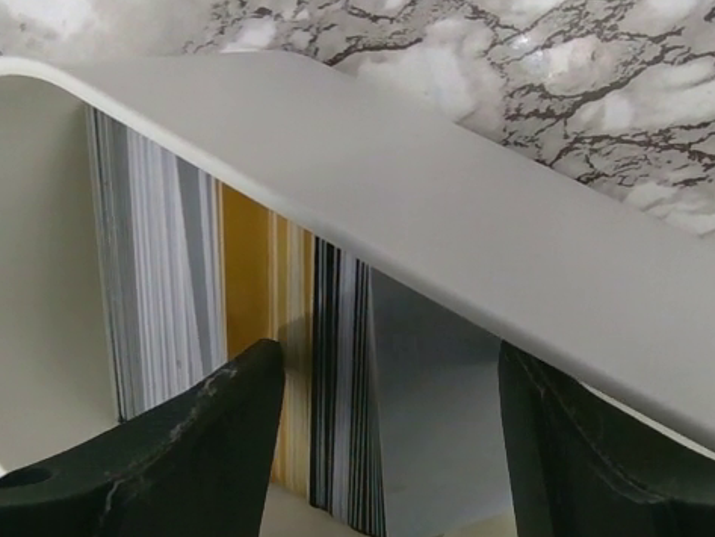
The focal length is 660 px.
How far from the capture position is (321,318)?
0.145 meters

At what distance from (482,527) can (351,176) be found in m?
0.112

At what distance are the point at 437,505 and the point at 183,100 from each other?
0.111 metres

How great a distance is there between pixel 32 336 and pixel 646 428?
0.451 feet

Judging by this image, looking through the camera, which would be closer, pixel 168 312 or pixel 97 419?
pixel 168 312

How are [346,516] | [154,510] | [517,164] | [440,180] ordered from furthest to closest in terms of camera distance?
[346,516], [517,164], [440,180], [154,510]

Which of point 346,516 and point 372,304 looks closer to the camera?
point 372,304

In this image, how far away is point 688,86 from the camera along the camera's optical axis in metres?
0.134

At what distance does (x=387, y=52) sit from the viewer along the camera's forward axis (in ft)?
0.538

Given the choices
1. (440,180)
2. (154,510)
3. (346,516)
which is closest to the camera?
(154,510)

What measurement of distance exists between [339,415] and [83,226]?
0.072 metres

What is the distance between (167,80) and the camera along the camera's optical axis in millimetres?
119

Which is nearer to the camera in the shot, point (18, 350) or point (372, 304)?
point (372, 304)

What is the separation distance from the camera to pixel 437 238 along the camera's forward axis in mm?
97

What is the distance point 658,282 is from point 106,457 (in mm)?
89

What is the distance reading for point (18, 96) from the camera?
4.99 inches

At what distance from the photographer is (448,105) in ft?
0.528

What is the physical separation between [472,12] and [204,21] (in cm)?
7.8

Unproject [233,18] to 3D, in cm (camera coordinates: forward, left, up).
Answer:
(18.2, 3.3, 6.8)

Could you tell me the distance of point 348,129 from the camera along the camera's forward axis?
0.423 feet

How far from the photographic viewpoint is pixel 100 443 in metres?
0.091

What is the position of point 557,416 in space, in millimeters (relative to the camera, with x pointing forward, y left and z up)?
(95, -30, -22)

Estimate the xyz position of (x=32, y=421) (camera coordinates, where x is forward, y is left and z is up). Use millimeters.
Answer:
(164, 77, -37)
